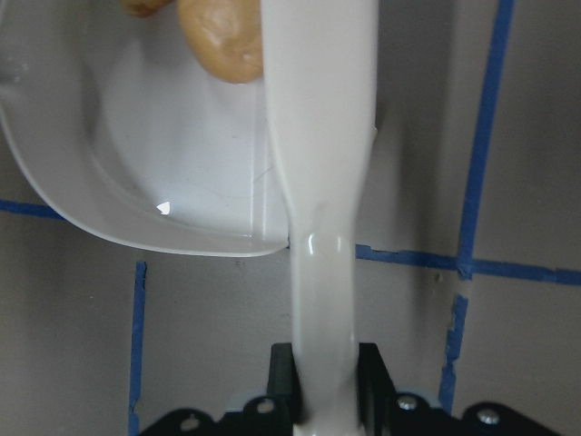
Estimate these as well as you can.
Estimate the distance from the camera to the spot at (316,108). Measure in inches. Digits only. 5.5
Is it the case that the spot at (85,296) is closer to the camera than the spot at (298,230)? no
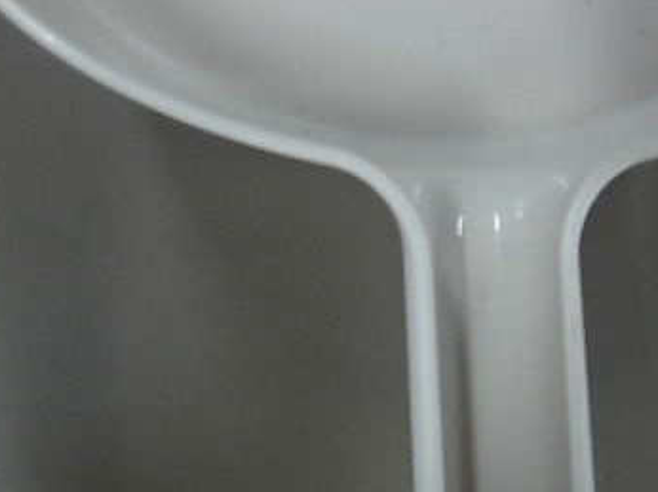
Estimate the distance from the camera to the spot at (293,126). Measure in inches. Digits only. 8.3
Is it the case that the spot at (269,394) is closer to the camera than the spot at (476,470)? no
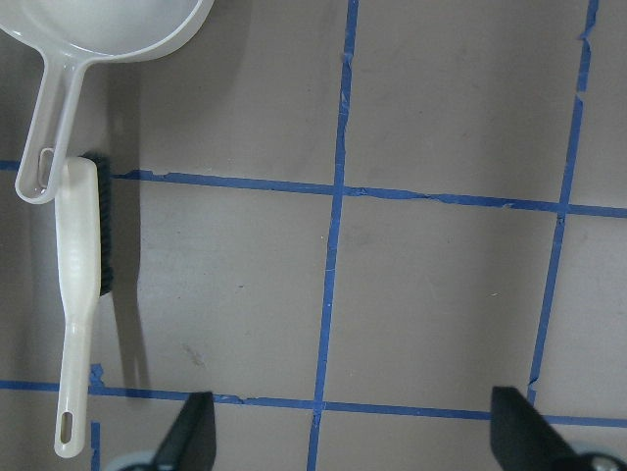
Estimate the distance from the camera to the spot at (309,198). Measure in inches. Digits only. 18.7
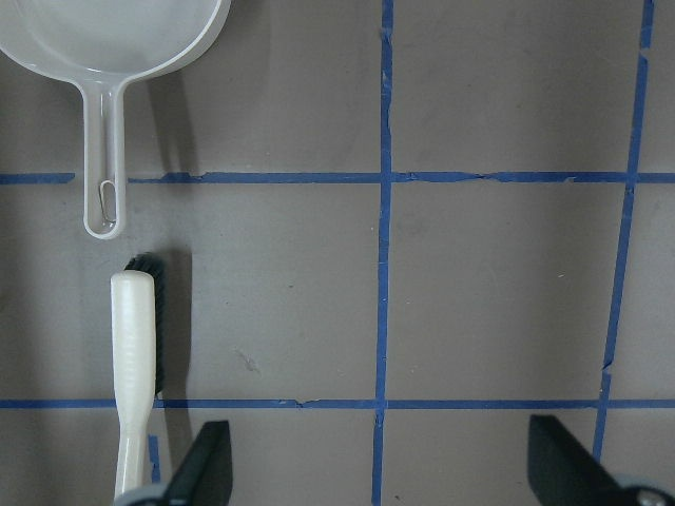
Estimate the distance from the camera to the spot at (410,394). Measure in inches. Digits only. 20.5
